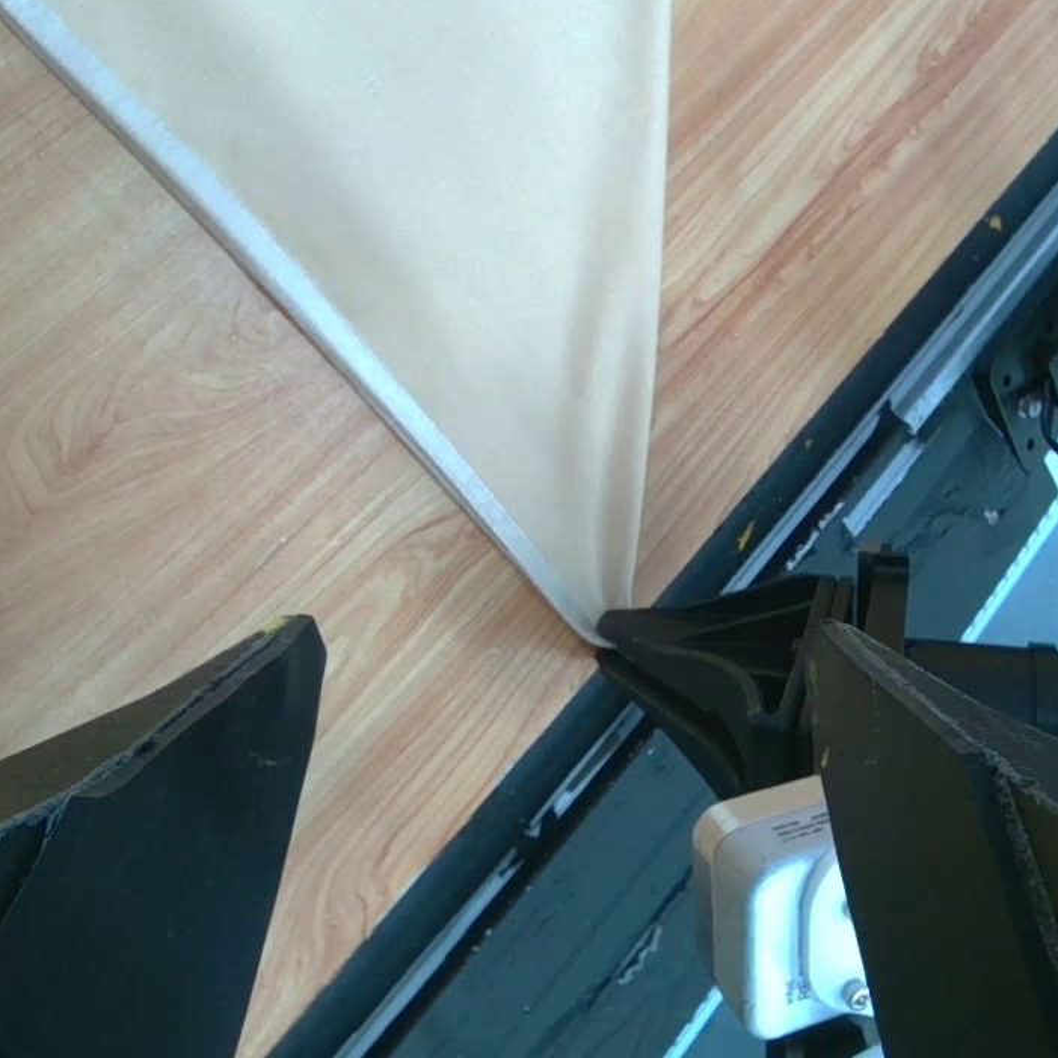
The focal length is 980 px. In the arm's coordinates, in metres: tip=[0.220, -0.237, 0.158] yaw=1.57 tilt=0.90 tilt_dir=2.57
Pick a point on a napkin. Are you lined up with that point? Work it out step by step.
Napkin: at (450, 198)
Spot straight below the gripper: (262, 517)
Gap right in the picture: about 0.059 m
Gap up in the picture: about 0.092 m
Picture right, in the arm's axes = (cos(yaw), sin(yaw)) = (cos(1.57), sin(1.57)) = (0.001, 1.000)
Picture up, in the arm's axes = (-sin(yaw), cos(yaw)) = (-1.000, 0.001)
Move = gap right * picture right + gap up * picture up = 0.059 * (0.001, 1.000) + 0.092 * (-1.000, 0.001) = (-0.092, 0.059) m
Target = tip + move = (0.220, -0.237) + (-0.092, 0.059) = (0.128, -0.178) m
Distance to move = sqrt((-0.092)^2 + 0.059^2) = 0.109 m
Lined up (within 0.02 m)? 0.109 >= 0.02, so no
